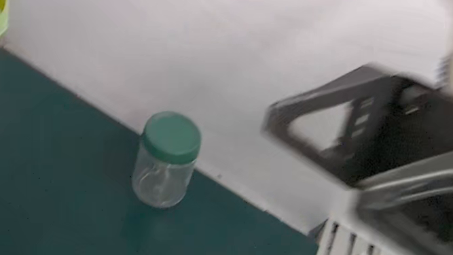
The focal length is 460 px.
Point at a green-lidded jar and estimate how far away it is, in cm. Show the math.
Pixel: (171, 134)
Edges: (138, 153), (193, 165)
Span in the image = √((193 − 138)² + (165 − 153)²) = 56 px
Physical span ≈ 7.9 cm
Depth = focal length × physical span ÷ span in the image = 460 × 7.9 ÷ 56 = 64.9 cm
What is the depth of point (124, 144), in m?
0.761
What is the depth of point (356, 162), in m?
0.241
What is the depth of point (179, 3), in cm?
72.1
